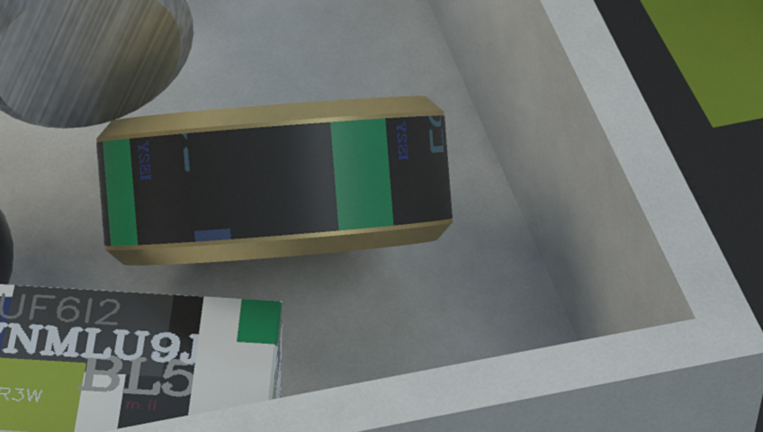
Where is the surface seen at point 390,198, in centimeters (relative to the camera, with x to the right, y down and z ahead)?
(0.2, -0.4, 59.4)

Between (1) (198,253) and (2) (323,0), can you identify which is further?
(2) (323,0)

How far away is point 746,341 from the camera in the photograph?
1.809 feet

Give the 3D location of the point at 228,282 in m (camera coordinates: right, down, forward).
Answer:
(-0.039, 0.017, 0.656)

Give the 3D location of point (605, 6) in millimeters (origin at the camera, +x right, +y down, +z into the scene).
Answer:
(65, -60, 741)

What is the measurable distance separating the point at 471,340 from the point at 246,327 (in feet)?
0.240

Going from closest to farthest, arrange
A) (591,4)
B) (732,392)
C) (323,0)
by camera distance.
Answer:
(732,392)
(591,4)
(323,0)

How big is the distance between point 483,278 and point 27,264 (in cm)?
11.7

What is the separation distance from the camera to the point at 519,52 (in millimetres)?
653

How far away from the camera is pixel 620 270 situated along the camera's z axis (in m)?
0.602

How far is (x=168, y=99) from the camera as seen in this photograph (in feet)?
2.307

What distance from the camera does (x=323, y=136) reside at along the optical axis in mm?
586

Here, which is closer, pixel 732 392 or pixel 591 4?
pixel 732 392

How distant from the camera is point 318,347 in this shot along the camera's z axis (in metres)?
0.642

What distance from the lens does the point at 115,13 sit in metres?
0.594

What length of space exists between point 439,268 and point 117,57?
0.109 metres

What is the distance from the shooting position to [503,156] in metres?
0.685

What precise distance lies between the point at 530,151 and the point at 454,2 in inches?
2.61

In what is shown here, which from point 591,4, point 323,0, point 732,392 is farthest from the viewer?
point 323,0

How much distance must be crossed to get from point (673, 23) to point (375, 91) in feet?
0.304

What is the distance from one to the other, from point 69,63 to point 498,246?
0.131 meters

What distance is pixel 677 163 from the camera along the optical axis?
0.697 metres
